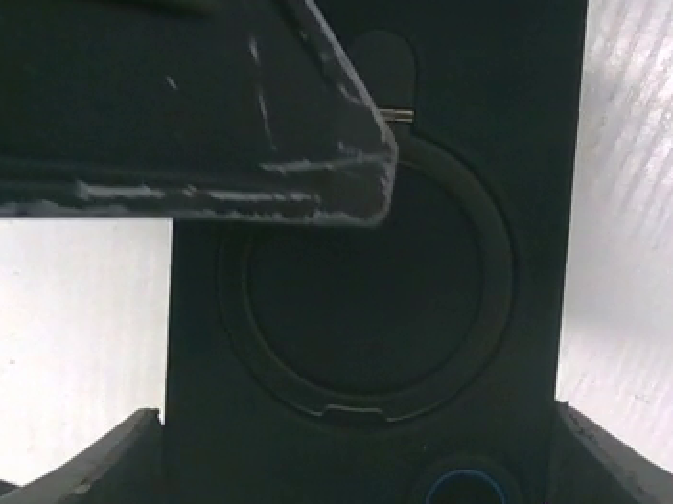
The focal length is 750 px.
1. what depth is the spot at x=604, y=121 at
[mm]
174 mm.
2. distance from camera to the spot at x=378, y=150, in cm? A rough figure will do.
Its depth is about 11 cm.
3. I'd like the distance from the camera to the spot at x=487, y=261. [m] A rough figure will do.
0.14 m from the camera.
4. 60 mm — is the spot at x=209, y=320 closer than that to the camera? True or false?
false
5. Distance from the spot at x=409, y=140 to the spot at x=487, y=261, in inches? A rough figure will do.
I'd say 1 in.
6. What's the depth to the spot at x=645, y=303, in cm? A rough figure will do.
The camera is 18 cm from the spot at x=645, y=303.
